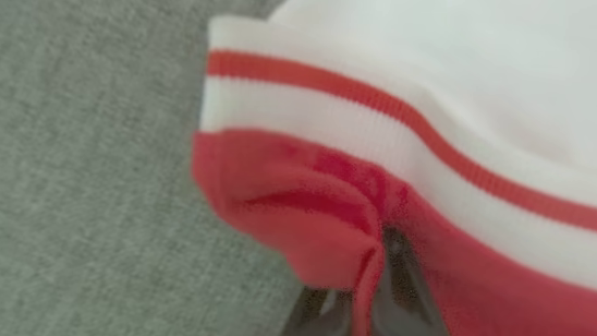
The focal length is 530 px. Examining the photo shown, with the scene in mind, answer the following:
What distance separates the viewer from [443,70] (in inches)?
3.87

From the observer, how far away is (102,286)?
103 mm

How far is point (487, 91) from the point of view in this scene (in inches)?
3.82

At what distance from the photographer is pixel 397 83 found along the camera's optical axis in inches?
3.80

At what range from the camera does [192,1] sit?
0.345ft

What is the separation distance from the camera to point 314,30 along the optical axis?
0.10 metres

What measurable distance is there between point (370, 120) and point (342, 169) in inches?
0.41

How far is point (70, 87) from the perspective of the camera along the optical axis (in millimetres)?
107

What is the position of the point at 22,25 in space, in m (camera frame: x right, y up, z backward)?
(-0.052, 0.027, -0.109)

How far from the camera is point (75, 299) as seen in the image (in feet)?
0.34

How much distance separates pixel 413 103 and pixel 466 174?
0.02m

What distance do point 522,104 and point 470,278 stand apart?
0.03m

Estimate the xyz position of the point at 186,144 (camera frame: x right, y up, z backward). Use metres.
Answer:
(-0.020, 0.004, -0.103)

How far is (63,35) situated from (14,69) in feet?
0.04

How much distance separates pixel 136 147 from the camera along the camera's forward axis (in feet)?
0.34

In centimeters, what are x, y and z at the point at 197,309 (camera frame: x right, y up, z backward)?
(-1.9, -2.7, -10.0)

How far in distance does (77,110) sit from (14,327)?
1.71 inches

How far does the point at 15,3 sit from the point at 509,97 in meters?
0.10
